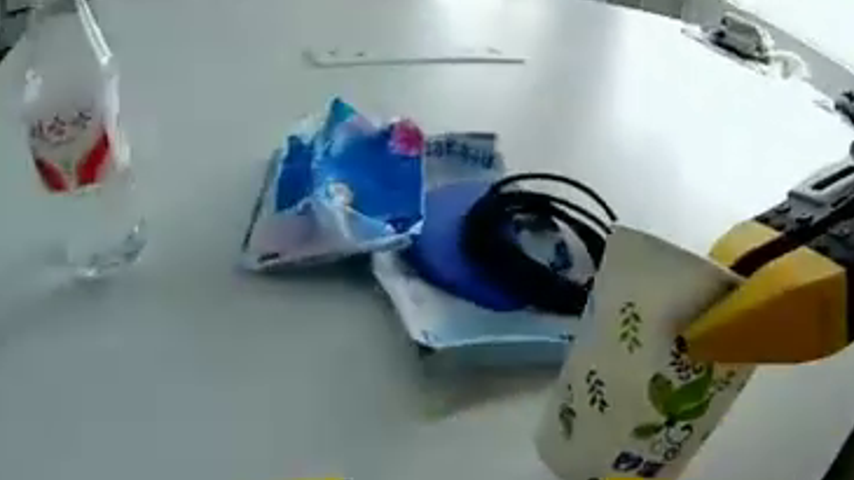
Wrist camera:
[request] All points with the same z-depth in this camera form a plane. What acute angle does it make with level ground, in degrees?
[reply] 51°.
